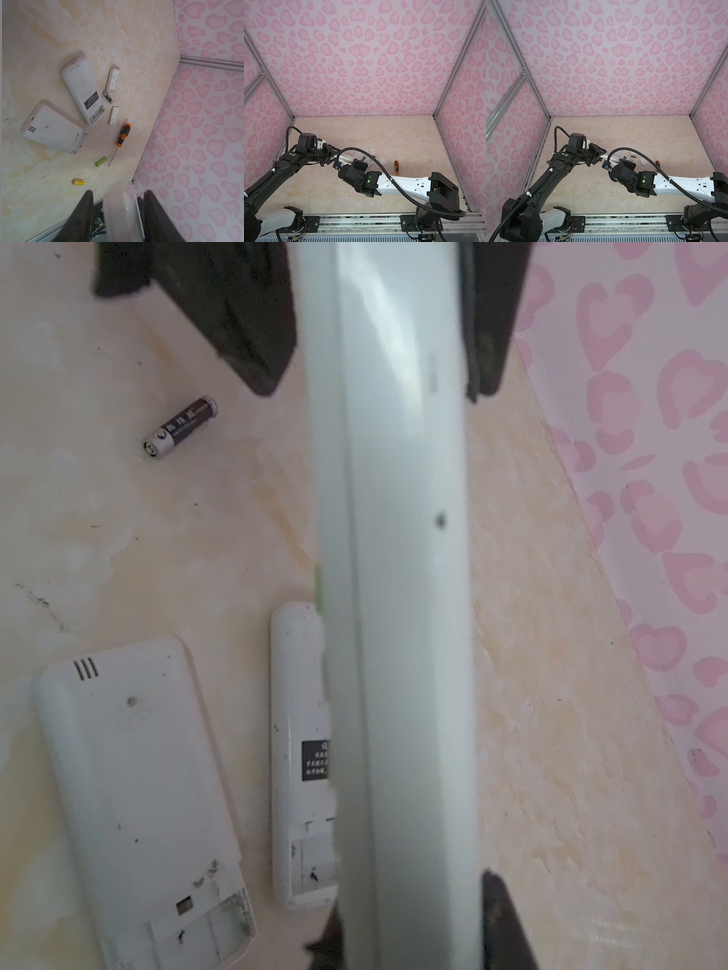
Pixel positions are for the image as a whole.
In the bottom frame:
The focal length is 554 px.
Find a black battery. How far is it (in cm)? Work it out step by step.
Position in the image: (182, 428)
Edge pixels: (146, 454), (212, 400)
Apparent size = sqrt((212 - 146)^2 + (454 - 400)^2) = 85 px
True size: about 4.2 cm
Depth = focal length * true size / apparent size = 554 * 4.2 / 85 = 27.4 cm
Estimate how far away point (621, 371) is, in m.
0.537
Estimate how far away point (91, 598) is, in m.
0.224
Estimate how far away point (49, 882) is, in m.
0.196
